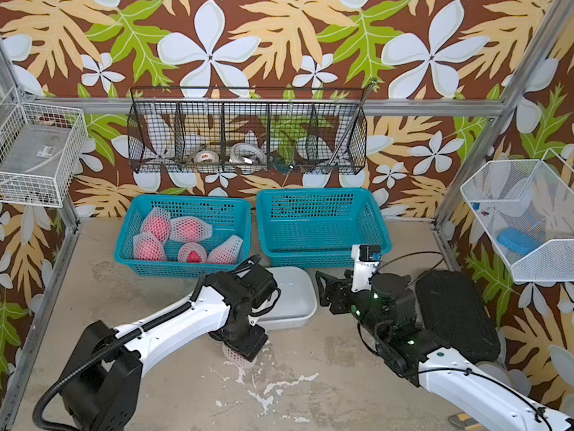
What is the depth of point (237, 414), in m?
0.86
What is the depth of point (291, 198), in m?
1.18
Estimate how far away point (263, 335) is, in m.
0.77
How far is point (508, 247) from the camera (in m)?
0.82
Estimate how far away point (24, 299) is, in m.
1.01
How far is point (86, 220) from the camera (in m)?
1.26
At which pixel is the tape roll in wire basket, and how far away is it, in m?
(203, 156), 0.980 m
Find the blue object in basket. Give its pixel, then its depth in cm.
(517, 240), 80.4 cm
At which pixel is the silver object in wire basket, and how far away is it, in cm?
(247, 152), 100.8 cm
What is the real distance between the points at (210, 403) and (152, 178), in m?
0.66
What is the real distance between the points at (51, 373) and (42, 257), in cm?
35.7
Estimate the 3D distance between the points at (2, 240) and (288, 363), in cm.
73.9
